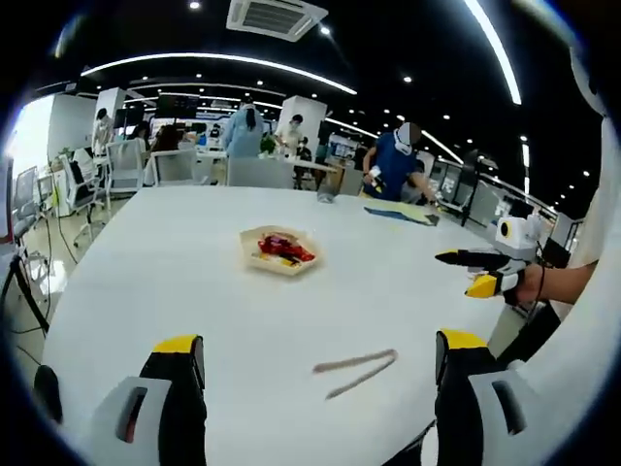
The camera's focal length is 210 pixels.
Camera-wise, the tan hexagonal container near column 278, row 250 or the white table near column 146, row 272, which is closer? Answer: white table
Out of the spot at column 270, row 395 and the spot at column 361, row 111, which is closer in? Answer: spot at column 270, row 395
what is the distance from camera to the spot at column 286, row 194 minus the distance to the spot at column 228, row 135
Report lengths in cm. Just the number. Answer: -98.6
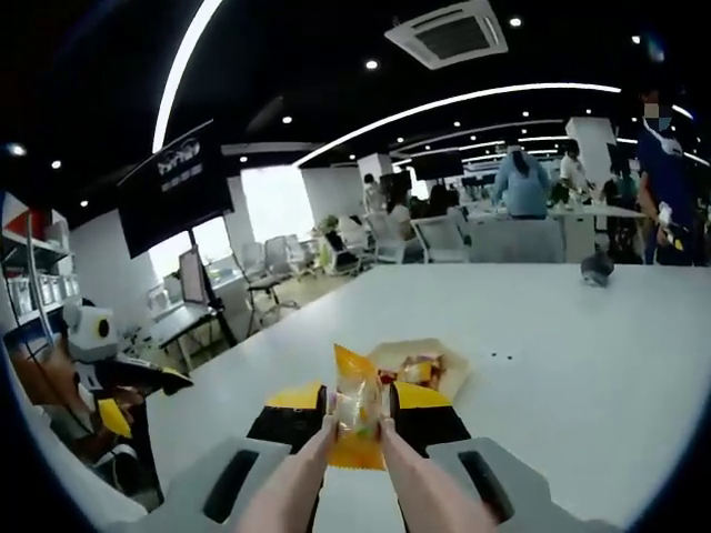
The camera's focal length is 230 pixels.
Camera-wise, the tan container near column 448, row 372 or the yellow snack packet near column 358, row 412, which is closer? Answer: yellow snack packet
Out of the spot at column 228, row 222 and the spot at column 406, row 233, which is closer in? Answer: spot at column 406, row 233
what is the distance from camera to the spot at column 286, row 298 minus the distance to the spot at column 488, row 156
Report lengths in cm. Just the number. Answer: -162.5
